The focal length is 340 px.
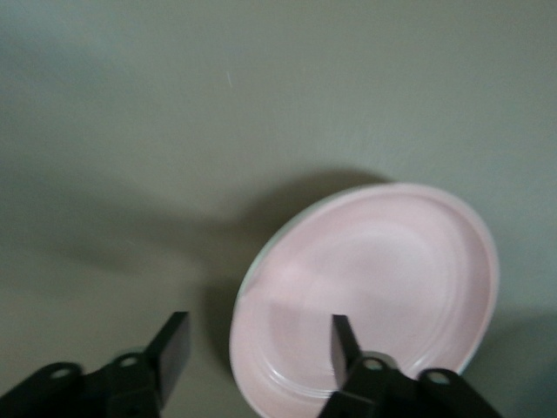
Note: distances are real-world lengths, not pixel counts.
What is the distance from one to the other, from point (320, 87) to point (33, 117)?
0.552 ft

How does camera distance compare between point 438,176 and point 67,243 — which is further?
point 438,176

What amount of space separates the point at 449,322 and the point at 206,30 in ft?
0.872

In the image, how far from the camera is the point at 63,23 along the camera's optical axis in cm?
18.0

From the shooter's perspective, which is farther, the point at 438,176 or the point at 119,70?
the point at 438,176

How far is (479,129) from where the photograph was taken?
243mm

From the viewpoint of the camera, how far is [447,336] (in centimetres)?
26.0

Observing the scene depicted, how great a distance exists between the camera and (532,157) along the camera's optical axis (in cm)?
25.7

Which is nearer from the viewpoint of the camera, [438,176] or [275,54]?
[275,54]

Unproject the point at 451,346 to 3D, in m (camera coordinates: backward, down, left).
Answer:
(-0.260, 0.104, -0.132)

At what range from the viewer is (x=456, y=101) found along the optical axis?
23.4cm

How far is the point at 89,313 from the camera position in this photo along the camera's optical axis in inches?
8.65

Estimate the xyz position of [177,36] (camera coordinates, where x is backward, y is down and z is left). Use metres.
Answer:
(-0.192, -0.101, 0.059)

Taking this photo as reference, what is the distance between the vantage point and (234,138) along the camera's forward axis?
0.212m

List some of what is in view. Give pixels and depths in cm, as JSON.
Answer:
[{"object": "pale pink plate", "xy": [383, 279], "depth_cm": 24.1}]

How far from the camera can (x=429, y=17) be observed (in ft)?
0.708

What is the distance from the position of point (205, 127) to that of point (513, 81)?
21.9 centimetres

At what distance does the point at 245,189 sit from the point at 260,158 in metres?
0.022
